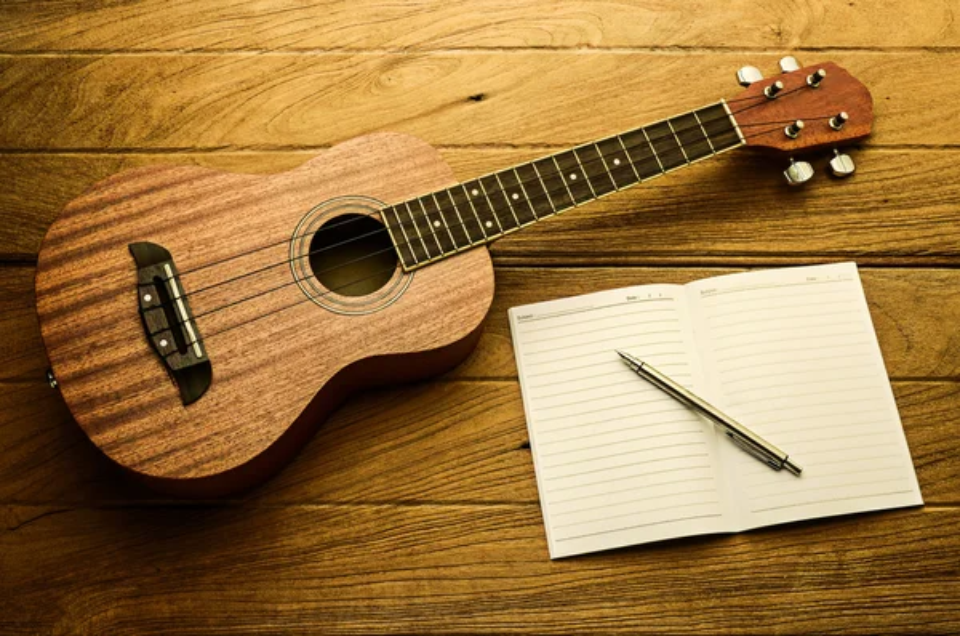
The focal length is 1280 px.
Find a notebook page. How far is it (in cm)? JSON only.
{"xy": [615, 420], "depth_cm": 85.7}
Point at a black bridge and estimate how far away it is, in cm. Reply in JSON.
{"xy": [170, 321], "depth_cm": 78.6}
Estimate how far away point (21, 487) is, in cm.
84.4
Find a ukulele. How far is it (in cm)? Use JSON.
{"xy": [332, 276], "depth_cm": 84.2}
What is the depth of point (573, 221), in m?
0.905
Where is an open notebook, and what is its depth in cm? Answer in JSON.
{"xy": [730, 366], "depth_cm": 86.9}
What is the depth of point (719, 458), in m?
0.852
